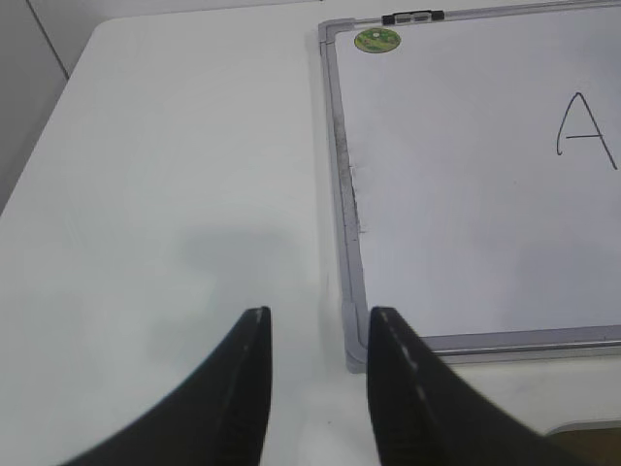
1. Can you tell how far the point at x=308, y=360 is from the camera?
Around 0.340 metres
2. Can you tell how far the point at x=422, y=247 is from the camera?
Around 0.390 metres
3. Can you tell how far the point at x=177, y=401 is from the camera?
Around 0.076 metres
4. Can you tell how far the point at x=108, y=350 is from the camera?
Around 0.358 metres
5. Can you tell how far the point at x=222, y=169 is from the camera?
Around 0.471 metres
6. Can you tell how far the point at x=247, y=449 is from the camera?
Around 0.085 metres
